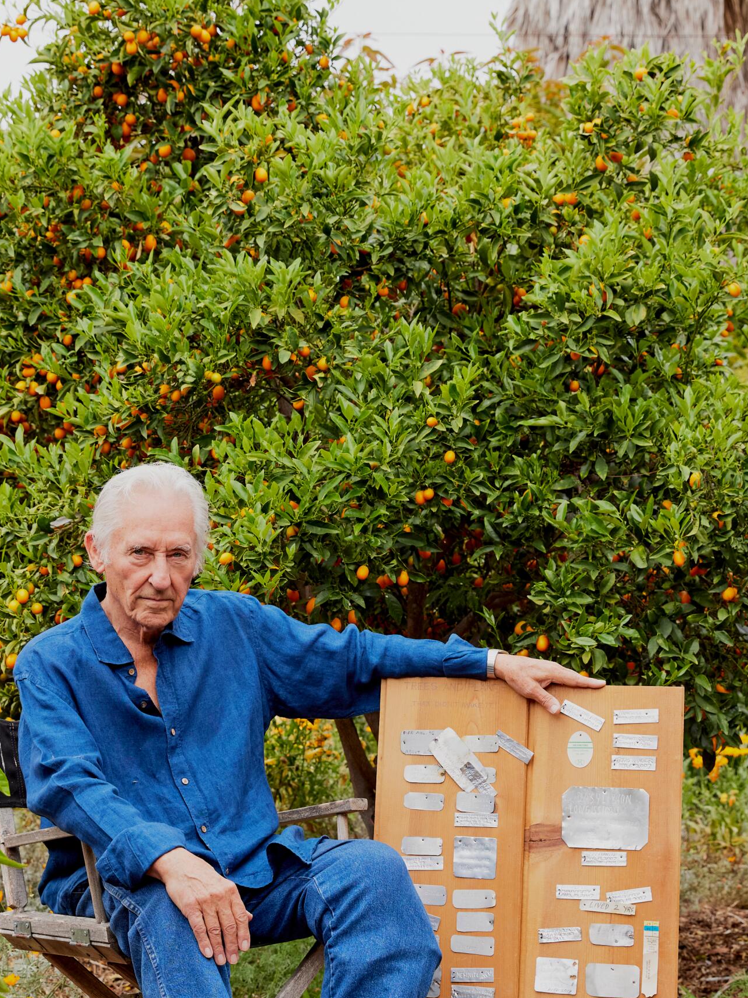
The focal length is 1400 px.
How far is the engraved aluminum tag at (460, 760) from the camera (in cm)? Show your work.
Endpoints: (438, 733), (488, 794)
Physical size ≈ 16.8 cm
Size in the image = √((488 - 438)² + (794 - 733)²) = 79 px
Distance = focal length × physical size / size in the image = 1400 × 16.8 / 79 = 297.7 cm
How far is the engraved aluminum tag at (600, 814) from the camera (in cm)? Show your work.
Endpoints: (561, 818), (649, 818)
Physical size ≈ 18.3 cm
Size in the image = 649 - 561 = 88 px
Distance = focal length × physical size / size in the image = 1400 × 18.3 / 88 = 291.1 cm
